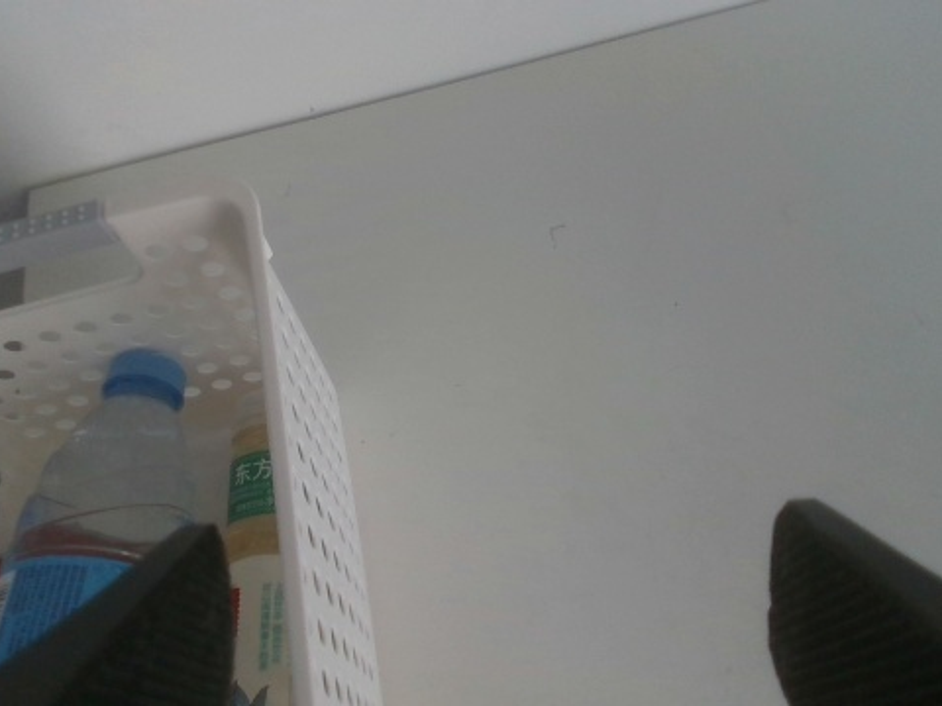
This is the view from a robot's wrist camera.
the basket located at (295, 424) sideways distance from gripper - 63 millimetres to the left
